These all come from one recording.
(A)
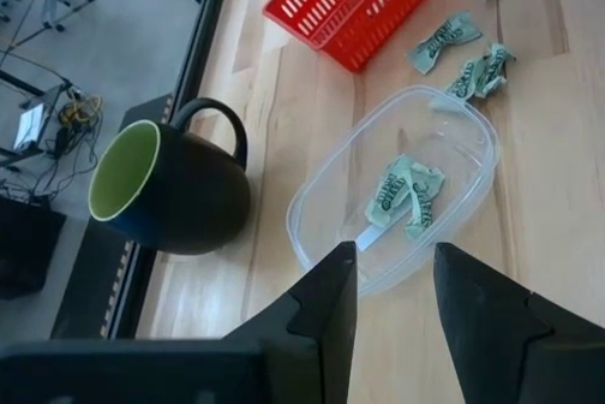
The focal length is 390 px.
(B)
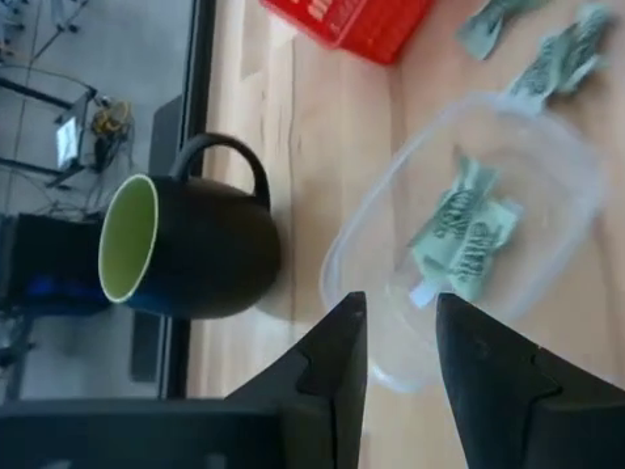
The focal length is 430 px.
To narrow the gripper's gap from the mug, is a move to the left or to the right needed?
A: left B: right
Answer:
A
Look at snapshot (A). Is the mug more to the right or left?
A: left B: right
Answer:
A
